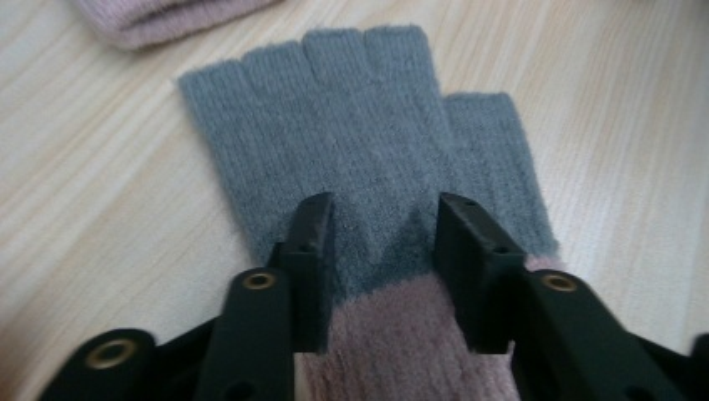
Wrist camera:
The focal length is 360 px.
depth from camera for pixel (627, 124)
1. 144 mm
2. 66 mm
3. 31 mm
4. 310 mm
1
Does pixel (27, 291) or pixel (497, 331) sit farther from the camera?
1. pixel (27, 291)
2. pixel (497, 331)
1
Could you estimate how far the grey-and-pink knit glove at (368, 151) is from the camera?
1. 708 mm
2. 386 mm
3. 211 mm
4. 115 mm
4
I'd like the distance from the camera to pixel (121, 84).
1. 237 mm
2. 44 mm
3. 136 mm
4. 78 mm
3
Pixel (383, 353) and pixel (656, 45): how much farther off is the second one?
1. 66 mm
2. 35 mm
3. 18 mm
1
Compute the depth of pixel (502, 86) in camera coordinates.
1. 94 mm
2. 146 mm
2
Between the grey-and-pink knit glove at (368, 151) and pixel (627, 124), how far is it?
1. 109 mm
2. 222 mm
1
